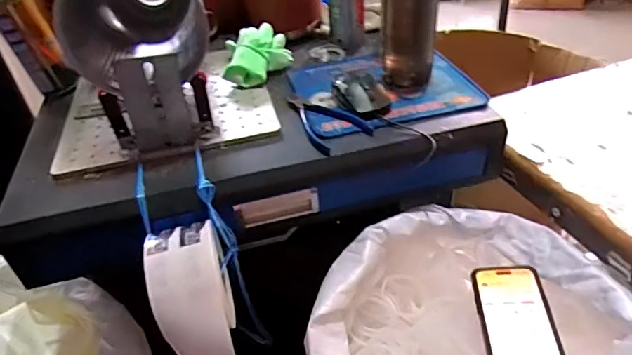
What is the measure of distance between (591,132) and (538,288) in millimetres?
278

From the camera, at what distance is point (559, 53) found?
1.326 m

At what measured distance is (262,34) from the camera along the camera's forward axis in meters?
0.756

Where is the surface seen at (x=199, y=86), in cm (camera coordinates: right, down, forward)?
(-14.4, -11.2, 57.5)

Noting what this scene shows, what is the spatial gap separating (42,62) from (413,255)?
618 millimetres

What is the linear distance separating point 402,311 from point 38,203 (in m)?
0.483

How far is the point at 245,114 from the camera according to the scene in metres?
0.662

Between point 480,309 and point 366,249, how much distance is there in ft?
0.519

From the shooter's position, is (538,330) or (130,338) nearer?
(538,330)

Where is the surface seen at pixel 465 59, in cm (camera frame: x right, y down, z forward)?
(45.5, -35.9, 142.5)

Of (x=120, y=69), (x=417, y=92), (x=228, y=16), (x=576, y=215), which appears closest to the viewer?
(x=120, y=69)

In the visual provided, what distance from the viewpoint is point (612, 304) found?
1.755 ft

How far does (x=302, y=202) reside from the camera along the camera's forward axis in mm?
612

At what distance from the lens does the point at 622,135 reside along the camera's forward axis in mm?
697

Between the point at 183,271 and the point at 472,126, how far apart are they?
404mm

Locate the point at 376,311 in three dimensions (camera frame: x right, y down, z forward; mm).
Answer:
(83, 183, 640)

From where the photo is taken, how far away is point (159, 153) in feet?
1.940

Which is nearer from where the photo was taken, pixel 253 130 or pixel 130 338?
pixel 253 130

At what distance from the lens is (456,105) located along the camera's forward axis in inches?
25.59

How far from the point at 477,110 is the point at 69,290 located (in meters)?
0.677

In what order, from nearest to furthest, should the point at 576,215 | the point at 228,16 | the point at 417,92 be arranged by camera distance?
1. the point at 576,215
2. the point at 417,92
3. the point at 228,16

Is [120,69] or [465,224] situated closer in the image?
[120,69]

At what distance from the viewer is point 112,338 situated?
712 millimetres
